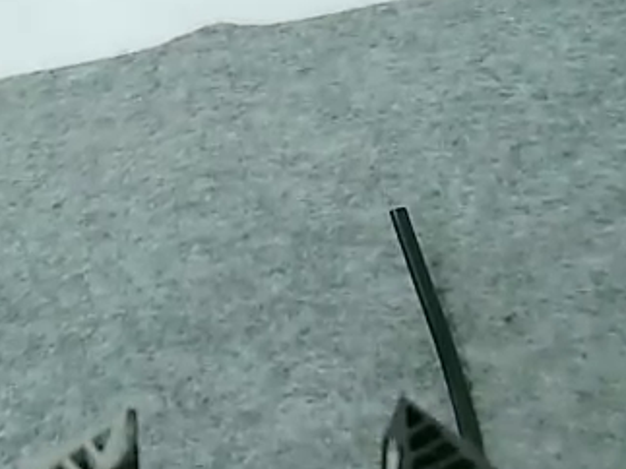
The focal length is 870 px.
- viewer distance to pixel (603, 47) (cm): 37.4
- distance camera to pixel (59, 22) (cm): 44.4
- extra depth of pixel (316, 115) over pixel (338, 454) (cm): 13.3
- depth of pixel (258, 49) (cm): 42.5
